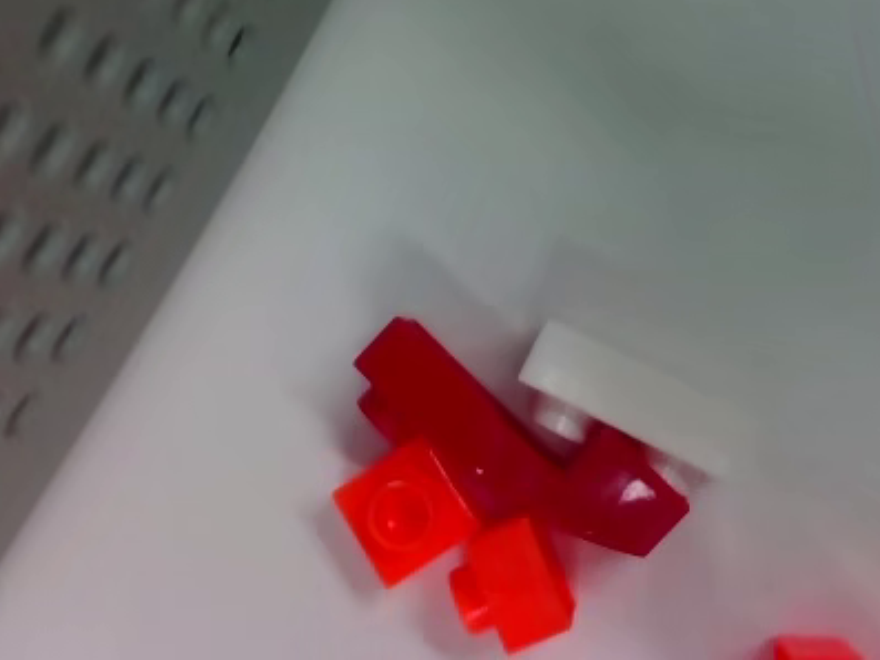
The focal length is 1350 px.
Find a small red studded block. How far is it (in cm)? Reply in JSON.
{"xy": [404, 514], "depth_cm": 18.4}
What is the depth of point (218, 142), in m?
0.176
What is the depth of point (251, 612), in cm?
19.4
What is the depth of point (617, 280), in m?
0.197
